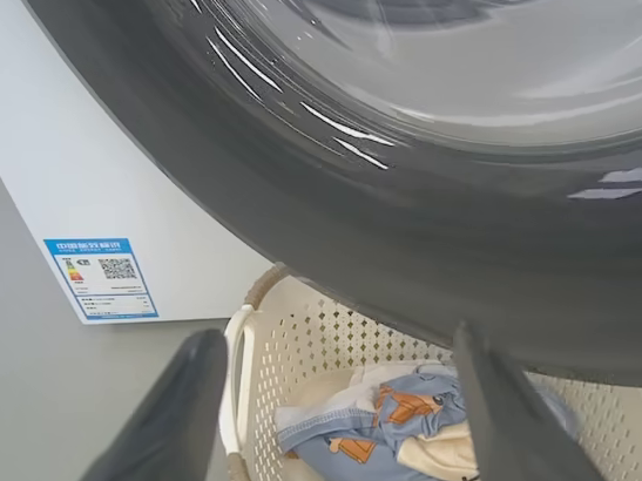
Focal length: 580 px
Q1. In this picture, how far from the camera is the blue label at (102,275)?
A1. 19.1 in

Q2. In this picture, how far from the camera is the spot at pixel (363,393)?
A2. 17.3 in

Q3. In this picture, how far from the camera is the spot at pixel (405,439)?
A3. 15.2 in

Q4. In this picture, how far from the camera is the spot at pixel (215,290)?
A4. 19.9 in

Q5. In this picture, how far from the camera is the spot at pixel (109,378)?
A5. 20.6 in

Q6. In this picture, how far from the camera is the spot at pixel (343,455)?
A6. 16.3 in

